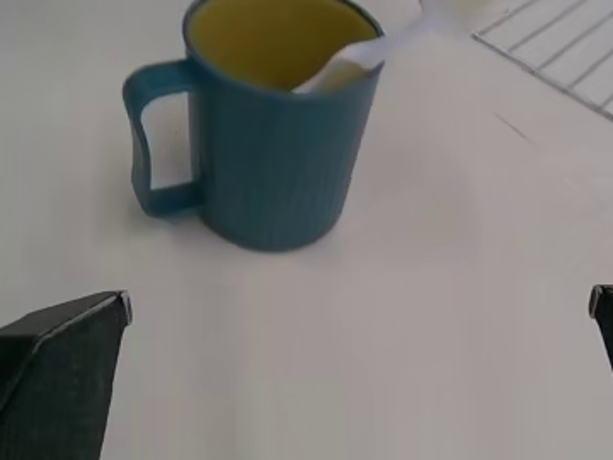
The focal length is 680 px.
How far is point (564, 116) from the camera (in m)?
0.419
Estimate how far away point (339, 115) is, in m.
0.258
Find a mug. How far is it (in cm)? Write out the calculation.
Pixel: (271, 149)
Edges: (131, 76), (359, 138)
Apparent size = √((359 − 131)² + (138 − 76)²) = 236 px
True size ≈ 9.2 cm
Depth = focal length × true size ÷ apparent size = 680 × 9.2 ÷ 236 = 26.5 cm
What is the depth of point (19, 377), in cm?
7.0
